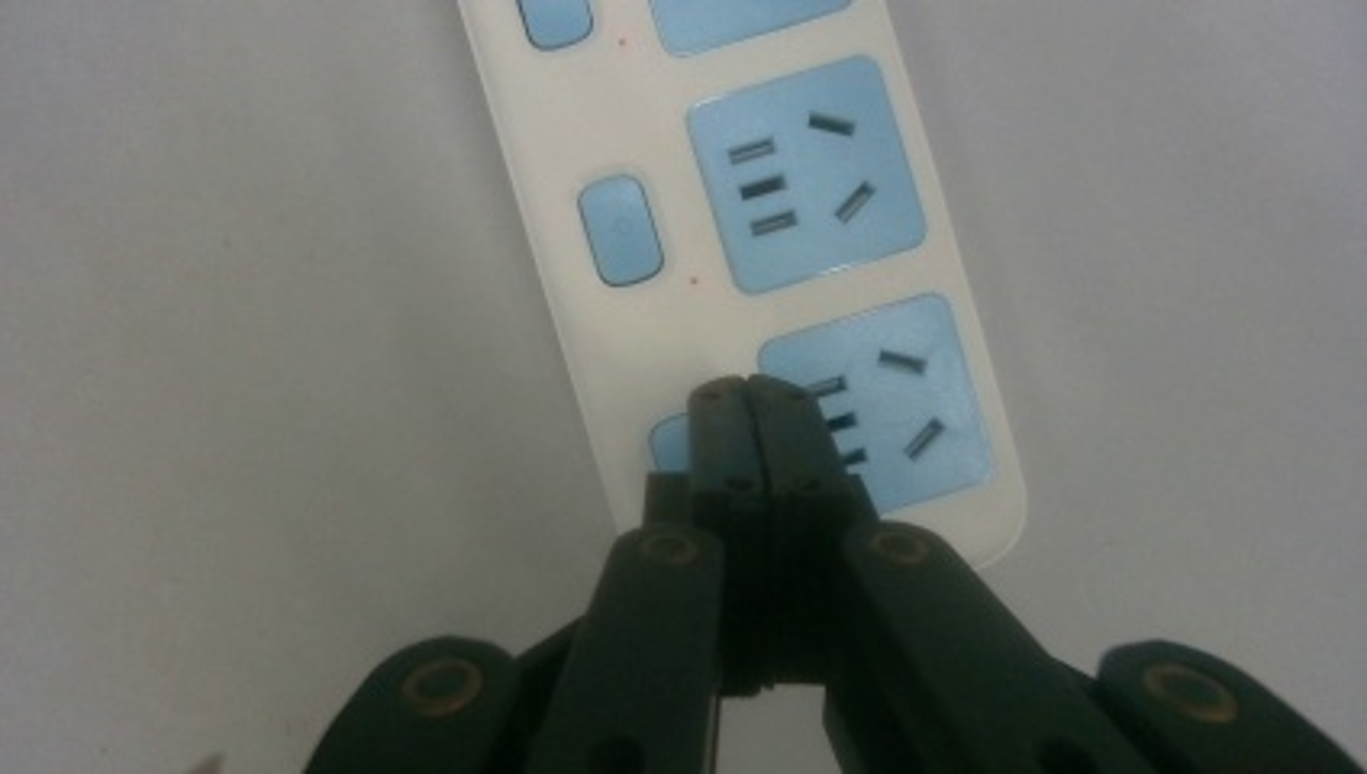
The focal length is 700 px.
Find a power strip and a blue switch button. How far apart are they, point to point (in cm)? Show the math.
Power strip: at (710, 120), depth ≈ 11.8 cm
Blue switch button: at (614, 208), depth ≈ 11.8 cm
Gap in the image plane ≈ 2.2 cm
Depth gap = 11.8 - 11.8 = 0.0 cm
Total distance = √(gap in the image plane² + depth gap²) = √(2.2² + 0.0²) = 2.2 cm
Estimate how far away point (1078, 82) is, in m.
0.148
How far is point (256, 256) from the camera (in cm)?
14.7
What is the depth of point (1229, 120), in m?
0.149
